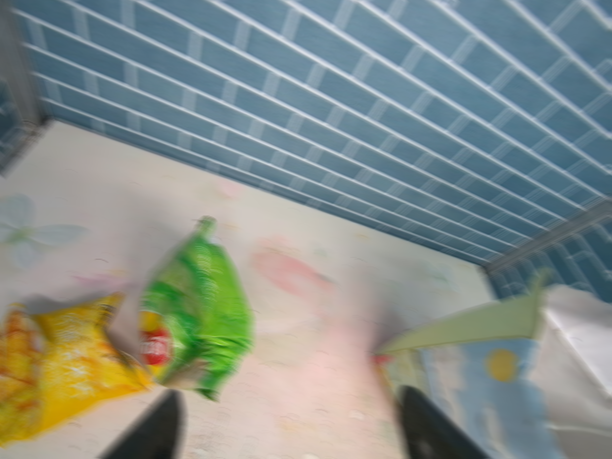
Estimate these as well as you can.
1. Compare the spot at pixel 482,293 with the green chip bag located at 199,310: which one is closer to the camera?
green chip bag located at 199,310
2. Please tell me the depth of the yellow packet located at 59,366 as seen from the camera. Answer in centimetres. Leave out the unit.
22.8
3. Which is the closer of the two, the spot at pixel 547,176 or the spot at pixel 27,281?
spot at pixel 27,281
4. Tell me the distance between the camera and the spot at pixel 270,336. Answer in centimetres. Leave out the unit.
39.7
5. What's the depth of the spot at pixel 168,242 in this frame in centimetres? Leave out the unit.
40.1
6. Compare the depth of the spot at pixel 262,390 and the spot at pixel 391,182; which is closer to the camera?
spot at pixel 262,390
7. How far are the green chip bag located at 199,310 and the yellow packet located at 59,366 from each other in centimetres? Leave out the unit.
13.8
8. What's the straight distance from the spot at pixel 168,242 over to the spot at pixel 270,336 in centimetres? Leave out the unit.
21.6
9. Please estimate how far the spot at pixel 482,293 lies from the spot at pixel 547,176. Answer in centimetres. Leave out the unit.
33.4
